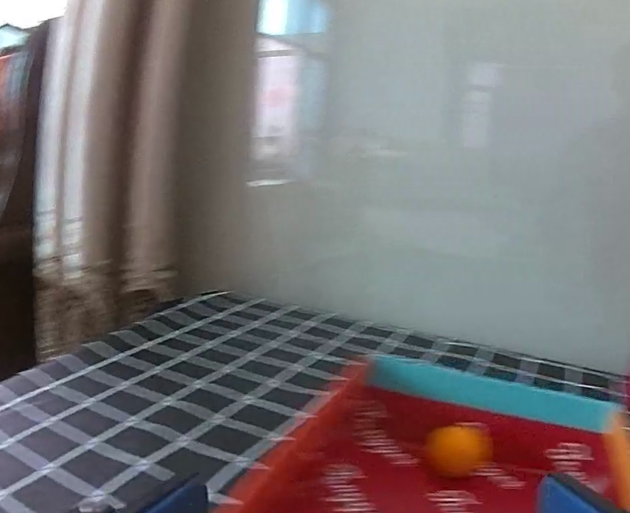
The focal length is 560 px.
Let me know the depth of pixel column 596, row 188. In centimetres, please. 51.2 cm
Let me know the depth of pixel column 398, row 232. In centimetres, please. 61.0 cm
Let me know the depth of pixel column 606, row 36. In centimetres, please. 49.1 cm
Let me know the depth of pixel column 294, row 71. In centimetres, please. 64.8 cm
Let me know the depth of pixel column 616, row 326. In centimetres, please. 51.1 cm
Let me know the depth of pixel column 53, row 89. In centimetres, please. 62.2 cm
